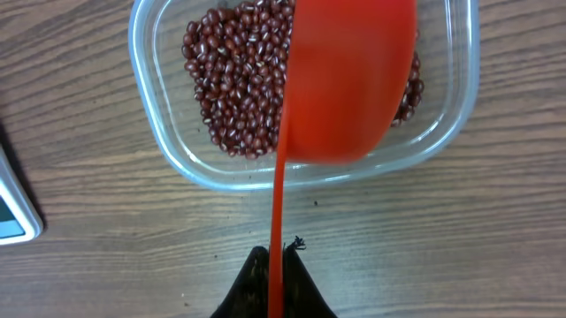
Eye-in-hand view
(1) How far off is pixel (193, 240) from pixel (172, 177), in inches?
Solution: 2.3
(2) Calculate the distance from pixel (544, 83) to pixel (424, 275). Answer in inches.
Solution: 6.4
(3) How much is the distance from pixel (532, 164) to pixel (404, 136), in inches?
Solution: 3.6
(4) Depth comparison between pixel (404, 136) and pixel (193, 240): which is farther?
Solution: pixel (193, 240)
